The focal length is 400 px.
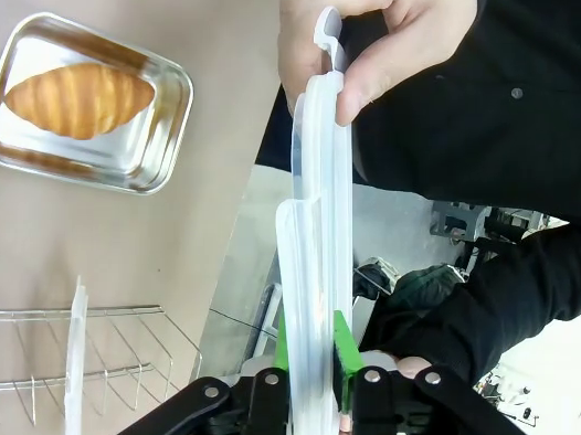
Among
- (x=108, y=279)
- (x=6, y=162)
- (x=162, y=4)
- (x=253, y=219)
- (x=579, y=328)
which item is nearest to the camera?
(x=6, y=162)

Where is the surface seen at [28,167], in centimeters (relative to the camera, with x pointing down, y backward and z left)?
(-4.3, -28.9, 22.4)

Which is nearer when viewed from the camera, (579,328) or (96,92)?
(96,92)

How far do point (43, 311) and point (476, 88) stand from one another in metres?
0.516

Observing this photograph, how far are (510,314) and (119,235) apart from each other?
1.413 ft

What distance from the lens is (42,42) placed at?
287 mm

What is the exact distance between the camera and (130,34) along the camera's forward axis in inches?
13.74

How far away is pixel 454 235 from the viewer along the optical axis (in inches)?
123.43

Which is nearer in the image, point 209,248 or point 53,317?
point 53,317

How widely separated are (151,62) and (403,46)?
0.259m

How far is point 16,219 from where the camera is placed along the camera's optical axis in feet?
1.040

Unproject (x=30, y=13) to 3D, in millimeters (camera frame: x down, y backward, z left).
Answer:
(-182, -271, 233)

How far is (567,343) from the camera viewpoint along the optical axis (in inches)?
127.84

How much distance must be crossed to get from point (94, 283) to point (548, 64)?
53.3cm

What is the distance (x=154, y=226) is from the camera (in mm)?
434

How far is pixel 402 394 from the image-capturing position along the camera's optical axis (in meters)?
0.098

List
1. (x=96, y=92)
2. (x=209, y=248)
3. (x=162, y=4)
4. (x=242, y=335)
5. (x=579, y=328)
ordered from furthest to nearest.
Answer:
(x=579, y=328), (x=242, y=335), (x=209, y=248), (x=162, y=4), (x=96, y=92)

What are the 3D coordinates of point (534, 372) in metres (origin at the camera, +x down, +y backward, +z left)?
(1.617, -3.397, -2.531)

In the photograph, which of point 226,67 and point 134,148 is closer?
point 134,148

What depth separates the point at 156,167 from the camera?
41.4 cm

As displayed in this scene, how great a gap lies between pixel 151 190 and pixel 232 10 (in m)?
0.234

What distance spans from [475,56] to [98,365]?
0.556m

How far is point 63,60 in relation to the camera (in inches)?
12.11
